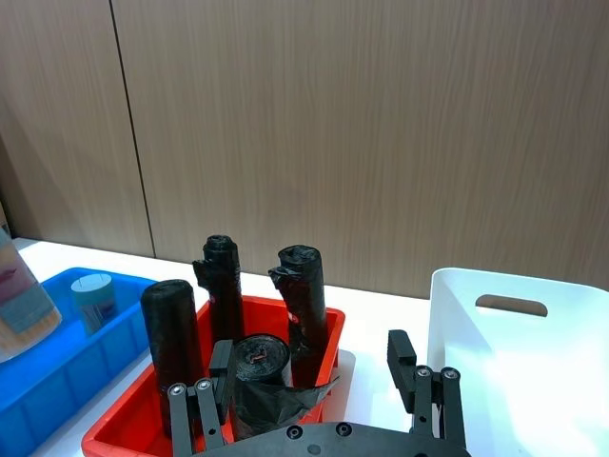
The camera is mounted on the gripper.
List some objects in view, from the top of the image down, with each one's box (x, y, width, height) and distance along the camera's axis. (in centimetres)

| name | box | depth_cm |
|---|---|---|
| black plastic bag roll | [192, 235, 52, 108] | 42.7 |
| black plastic bag roll | [268, 245, 60, 142] | 38.5 |
| blue plastic bin | [0, 268, 155, 189] | 35.6 |
| white plastic basket | [428, 268, 181, 189] | 42.9 |
| black plastic bag roll | [141, 280, 63, 156] | 31.8 |
| red plastic bin | [82, 296, 262, 161] | 33.6 |
| black plastic bag roll | [234, 334, 103, 106] | 23.2 |

